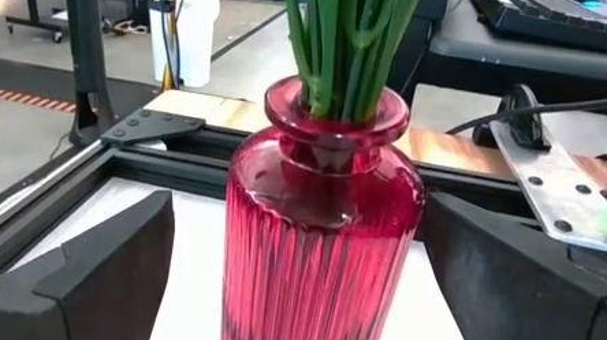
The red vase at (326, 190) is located 0.8 centimetres from the end effector's fingertips.
